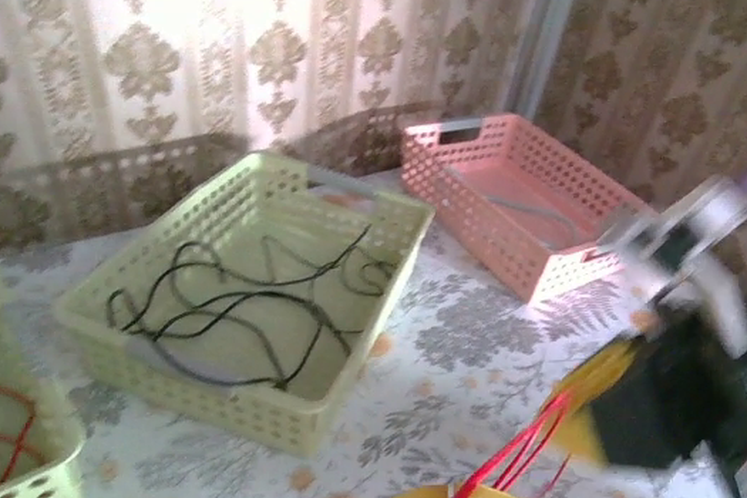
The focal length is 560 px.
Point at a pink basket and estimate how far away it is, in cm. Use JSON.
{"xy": [491, 170], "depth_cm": 84.3}
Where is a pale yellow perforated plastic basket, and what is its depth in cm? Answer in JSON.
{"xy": [261, 198], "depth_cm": 61.9}
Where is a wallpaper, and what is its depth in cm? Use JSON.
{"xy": [131, 80], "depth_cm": 52.4}
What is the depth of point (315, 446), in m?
0.426
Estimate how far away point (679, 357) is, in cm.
25.2
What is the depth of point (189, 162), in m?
0.614
